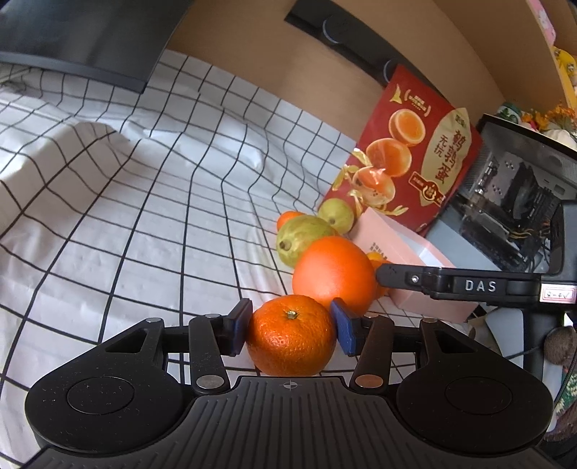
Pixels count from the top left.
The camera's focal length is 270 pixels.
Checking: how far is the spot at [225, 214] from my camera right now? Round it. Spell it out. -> Thirty-two centimetres
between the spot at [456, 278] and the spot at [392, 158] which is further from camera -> The spot at [392, 158]
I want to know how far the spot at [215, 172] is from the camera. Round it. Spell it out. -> Thirty-nine centimetres
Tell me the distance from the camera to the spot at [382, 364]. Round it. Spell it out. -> Seven centimetres
